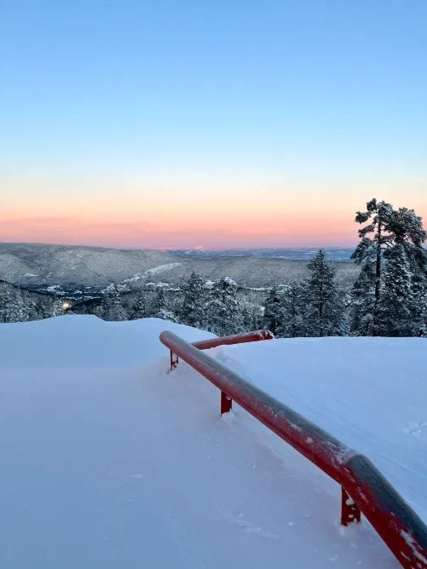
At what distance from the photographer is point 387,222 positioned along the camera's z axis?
2519 centimetres

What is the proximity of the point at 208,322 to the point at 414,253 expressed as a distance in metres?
22.4

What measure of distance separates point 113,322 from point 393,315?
2035cm

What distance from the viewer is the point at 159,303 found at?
183 ft

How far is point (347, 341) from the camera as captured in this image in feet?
22.2

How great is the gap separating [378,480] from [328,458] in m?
0.29

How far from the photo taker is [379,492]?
208 cm

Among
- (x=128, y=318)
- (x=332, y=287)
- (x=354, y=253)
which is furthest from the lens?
(x=128, y=318)

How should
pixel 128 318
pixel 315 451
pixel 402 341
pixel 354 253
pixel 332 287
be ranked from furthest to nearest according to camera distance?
1. pixel 128 318
2. pixel 332 287
3. pixel 354 253
4. pixel 402 341
5. pixel 315 451

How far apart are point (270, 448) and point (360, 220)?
81.6 feet

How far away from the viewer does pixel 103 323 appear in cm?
1250

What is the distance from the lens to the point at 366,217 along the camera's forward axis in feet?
84.0

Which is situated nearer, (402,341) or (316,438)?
(316,438)

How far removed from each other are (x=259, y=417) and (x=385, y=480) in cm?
114

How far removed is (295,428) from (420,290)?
27767 mm

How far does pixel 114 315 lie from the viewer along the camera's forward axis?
195 feet

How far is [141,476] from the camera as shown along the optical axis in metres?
3.22

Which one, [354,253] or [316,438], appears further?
[354,253]

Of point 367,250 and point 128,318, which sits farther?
point 128,318

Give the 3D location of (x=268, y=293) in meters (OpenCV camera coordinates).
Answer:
(6.51, 1.05, 46.44)

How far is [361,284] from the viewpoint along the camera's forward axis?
94.9 ft

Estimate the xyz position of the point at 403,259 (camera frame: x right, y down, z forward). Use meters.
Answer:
(12.45, -1.62, 25.77)

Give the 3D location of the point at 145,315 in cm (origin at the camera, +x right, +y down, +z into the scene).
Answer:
(-1019, 456, 5745)
